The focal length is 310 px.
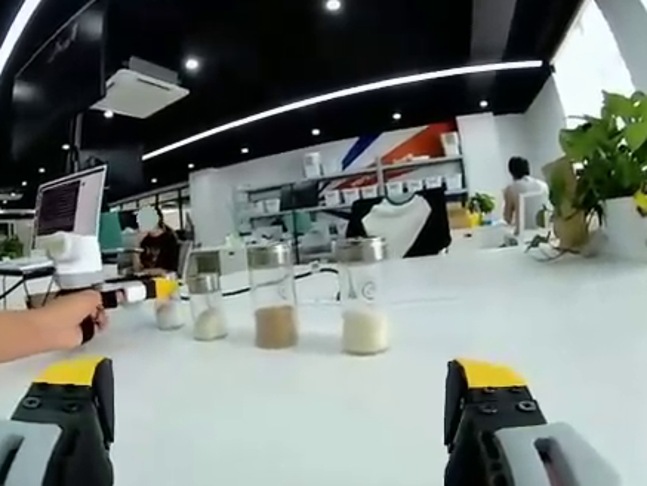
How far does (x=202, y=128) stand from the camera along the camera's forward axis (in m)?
4.589

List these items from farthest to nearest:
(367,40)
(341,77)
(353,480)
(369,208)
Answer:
(341,77), (367,40), (369,208), (353,480)

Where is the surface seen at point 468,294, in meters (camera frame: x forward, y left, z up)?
(0.488, -0.248, -0.088)

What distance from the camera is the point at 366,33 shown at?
112.39 inches

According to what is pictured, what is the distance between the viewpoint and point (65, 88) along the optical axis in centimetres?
53.2

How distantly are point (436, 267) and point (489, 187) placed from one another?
432.4cm

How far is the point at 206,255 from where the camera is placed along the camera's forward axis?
3.678 metres

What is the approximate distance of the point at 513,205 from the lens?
2235mm

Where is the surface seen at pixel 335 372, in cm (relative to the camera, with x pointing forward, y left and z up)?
(27.8, -1.4, -12.2)

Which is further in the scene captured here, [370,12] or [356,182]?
[356,182]

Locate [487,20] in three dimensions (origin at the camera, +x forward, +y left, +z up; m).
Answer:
(2.363, -1.865, 2.277)

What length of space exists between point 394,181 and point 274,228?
219.1cm

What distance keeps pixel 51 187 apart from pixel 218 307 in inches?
31.02

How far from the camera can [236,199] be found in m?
5.750

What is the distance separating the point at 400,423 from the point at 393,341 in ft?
0.525

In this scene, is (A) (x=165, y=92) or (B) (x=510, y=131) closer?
(A) (x=165, y=92)

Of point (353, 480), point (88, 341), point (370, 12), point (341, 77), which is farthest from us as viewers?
point (341, 77)

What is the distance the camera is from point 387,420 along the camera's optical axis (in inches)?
7.47

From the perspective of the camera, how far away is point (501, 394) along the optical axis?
0.082 metres

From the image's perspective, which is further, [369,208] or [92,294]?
[369,208]

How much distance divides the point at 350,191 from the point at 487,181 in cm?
233.0

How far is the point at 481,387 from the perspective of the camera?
88 millimetres

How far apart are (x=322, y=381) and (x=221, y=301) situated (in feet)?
0.643
